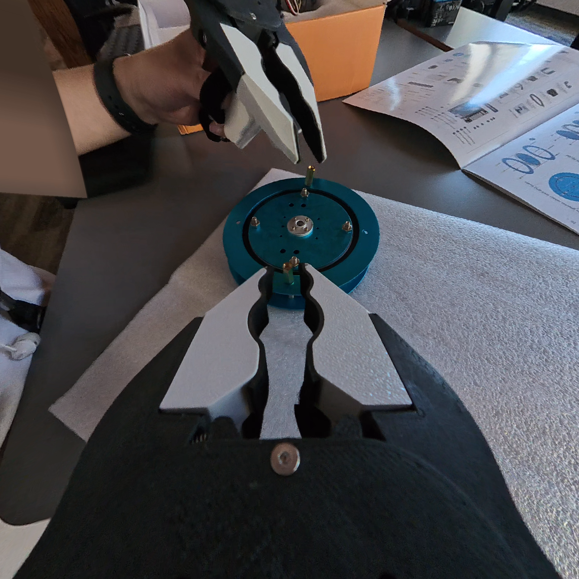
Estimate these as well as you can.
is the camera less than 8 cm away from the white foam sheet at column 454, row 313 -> Nope
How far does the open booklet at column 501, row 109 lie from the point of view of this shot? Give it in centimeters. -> The open booklet at column 501, row 109 sits about 28.3 cm away.
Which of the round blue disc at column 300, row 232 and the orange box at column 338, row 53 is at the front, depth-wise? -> The round blue disc, by the look of it.
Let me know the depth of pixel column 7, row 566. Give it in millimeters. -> The camera is 125 mm from pixel column 7, row 566.
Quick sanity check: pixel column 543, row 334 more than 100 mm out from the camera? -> Yep
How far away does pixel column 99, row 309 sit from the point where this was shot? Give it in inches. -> Its depth is about 7.7 in.
